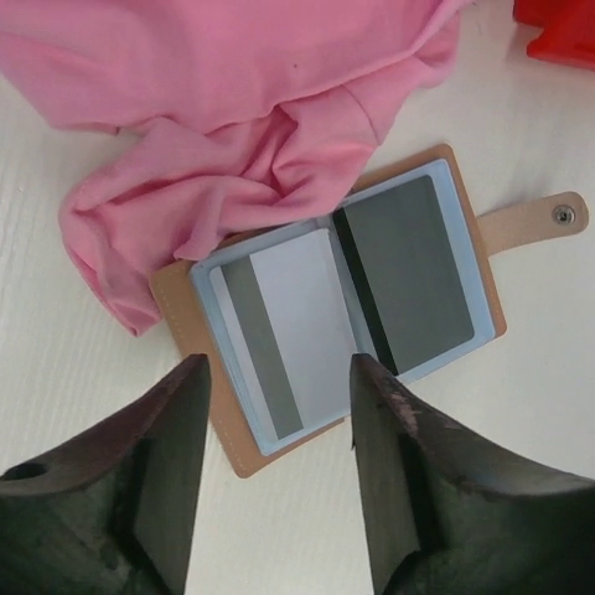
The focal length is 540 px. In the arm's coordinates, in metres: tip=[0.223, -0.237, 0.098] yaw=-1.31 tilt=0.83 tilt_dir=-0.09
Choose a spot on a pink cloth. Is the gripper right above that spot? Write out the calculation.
Pink cloth: pixel (257, 86)
Going straight down, the gripper lands at: (213, 323)
Offset right in the picture ≈ 0.017 m
Offset up in the picture ≈ 0.095 m
Picture right, in the arm's axes = (cos(yaw), sin(yaw)) = (cos(-1.31), sin(-1.31)) = (0.258, -0.966)
Picture up, in the arm's axes = (-sin(yaw), cos(yaw)) = (0.966, 0.258)
Move = offset right × picture right + offset up × picture up = 0.017 × (0.258, -0.966) + 0.095 × (0.966, 0.258) = (0.096, 0.008) m
Target = tip + move = (0.223, -0.237) + (0.096, 0.008) = (0.319, -0.229) m
Length of the move = √(0.096² + 0.008²) = 0.096 m
Lined up (within 0.02 m)? 0.096 ≥ 0.02, so no
